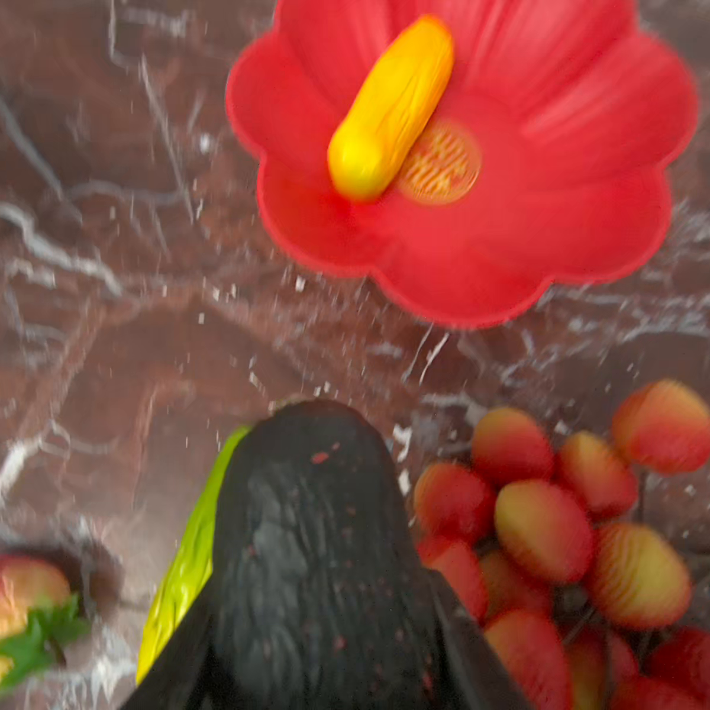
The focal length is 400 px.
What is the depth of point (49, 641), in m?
0.182
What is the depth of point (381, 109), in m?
0.234
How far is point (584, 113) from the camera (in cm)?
25.0
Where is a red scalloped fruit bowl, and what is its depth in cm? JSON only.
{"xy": [528, 200], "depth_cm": 25.8}
